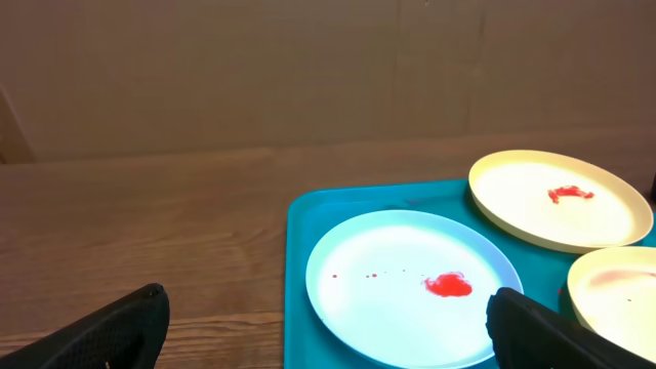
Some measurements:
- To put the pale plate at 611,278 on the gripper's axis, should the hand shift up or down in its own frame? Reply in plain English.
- Go down.
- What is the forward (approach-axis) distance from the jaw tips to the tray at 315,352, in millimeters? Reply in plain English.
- About 105 mm along the axis.
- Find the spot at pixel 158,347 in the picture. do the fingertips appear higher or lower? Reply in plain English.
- In the picture, the fingertips appear higher than the spot at pixel 158,347.
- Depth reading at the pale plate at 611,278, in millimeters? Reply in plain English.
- I'd estimate 301 mm.
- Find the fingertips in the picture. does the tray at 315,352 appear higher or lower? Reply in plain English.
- The tray at 315,352 is lower in the picture.
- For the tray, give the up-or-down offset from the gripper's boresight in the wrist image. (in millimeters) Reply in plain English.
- Target offset 159 mm down.
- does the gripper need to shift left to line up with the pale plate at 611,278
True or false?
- false
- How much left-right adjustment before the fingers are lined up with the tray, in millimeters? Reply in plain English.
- 10 mm left, roughly.
